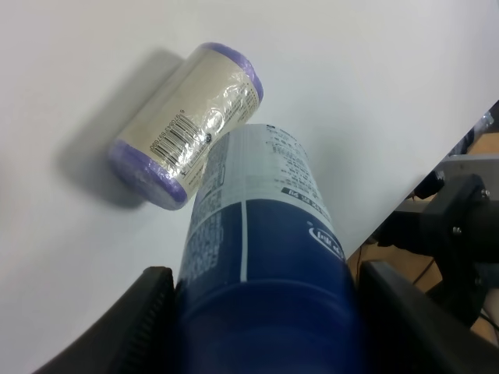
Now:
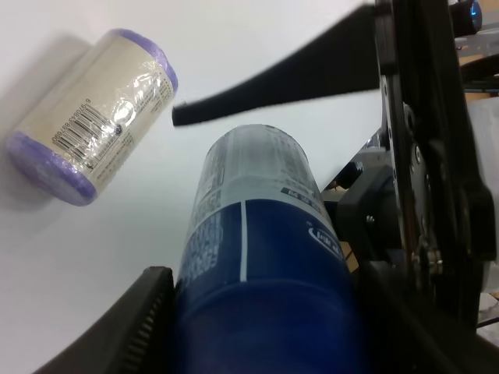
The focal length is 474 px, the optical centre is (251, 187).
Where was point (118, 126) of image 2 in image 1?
[209, 135]
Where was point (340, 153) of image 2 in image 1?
[423, 161]
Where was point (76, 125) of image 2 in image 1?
[171, 134]
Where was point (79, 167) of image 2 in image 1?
[173, 173]
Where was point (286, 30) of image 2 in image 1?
[369, 38]
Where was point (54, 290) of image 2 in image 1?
hidden
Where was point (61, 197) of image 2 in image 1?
[154, 202]
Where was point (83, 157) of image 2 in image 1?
[177, 163]
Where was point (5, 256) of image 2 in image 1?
[105, 255]
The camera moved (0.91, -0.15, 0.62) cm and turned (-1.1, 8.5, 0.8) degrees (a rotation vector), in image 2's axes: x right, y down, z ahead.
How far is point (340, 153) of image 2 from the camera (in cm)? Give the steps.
In image 1: (423, 161)
Lens distortion: small
Without the rotation = (423, 161) rotated by (1.1, -8.5, -0.8) degrees = (347, 151)
Shift in x = 347 - 340 = 7 px, too small to triangulate
Depth: about 60.4 cm
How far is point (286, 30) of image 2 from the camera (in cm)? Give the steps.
In image 1: (369, 38)
Lens distortion: small
Without the rotation = (369, 38) rotated by (1.1, -8.5, -0.8) degrees = (295, 31)
Shift in x = 295 - 286 = 9 px, too small to triangulate
Depth: about 52.5 cm
